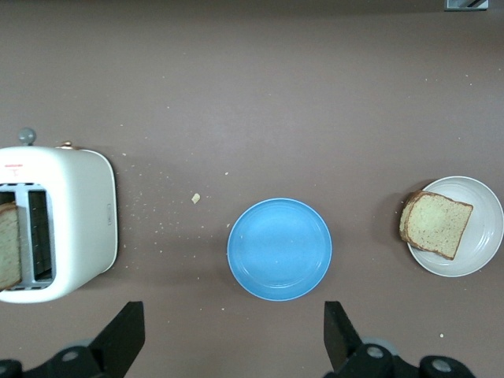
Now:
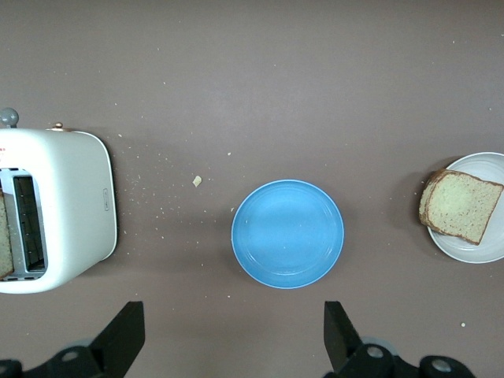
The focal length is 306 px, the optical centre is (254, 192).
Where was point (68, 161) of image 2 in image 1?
[79, 177]
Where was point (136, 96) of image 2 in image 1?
[141, 118]
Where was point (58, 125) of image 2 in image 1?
[67, 144]
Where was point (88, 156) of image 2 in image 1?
[95, 173]
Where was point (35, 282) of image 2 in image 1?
[42, 291]
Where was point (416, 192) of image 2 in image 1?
[397, 211]
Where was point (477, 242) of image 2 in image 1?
[452, 258]
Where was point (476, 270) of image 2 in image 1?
[452, 283]
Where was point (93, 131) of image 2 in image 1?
[99, 150]
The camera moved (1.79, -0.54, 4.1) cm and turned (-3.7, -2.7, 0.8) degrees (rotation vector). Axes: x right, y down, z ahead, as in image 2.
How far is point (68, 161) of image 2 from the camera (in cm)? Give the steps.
Match in image 1: (79, 177)
Lens distortion: small
With the camera's turn undone = (79, 177) rotated by (3.7, 2.7, -0.8) degrees = (97, 160)
Parallax in x = 97 - 68 = 29 px
Pixels from centre = 97 - 254 = -157 px
Depth = (focal length · move right - pixels from centre · move ahead) / parallax = (306 · 1.79 - (-157) · 4.1) / 29 = (547.74 - (-643.7)) / 29 = 1191.44 / 29 = 41.1 cm
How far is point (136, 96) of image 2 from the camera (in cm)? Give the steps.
Match in image 1: (141, 118)
Lens distortion: small
With the camera's turn undone = (141, 118) rotated by (3.7, 2.7, -0.8) degrees = (154, 100)
Parallax in x = 154 - 136 = 18 px
Pixels from centre = 154 - 254 = -100 px
Depth = (focal length · move right - pixels from centre · move ahead) / parallax = (306 · 1.79 - (-100) · 4.1) / 18 = (547.74 - (-410)) / 18 = 957.74 / 18 = 53.2 cm
